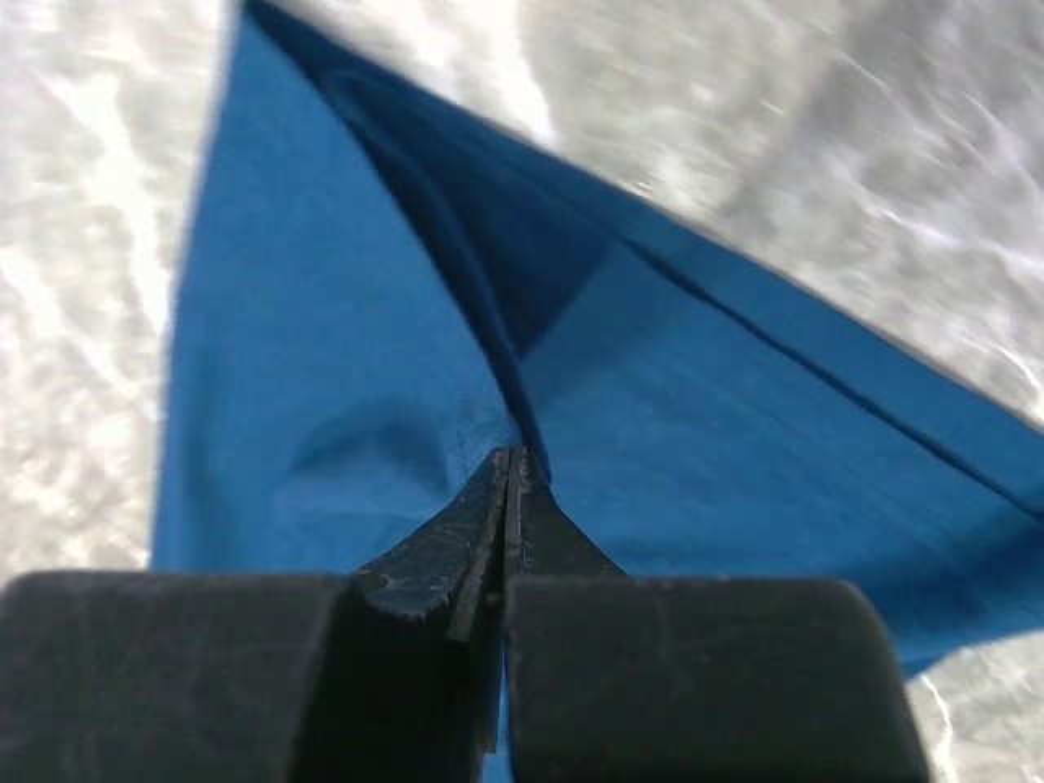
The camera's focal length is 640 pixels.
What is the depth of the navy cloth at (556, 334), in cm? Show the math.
Physical size: about 28.4 cm
Edge pixels: (181, 283), (970, 392)
Apparent size = sqrt((970 - 181)^2 + (392 - 283)^2) = 796 px
Distance from the camera = focal length * physical size / apparent size = 640 * 28.4 / 796 = 22.8 cm
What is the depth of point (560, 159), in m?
0.182
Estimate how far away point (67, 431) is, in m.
0.360
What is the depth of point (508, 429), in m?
0.236
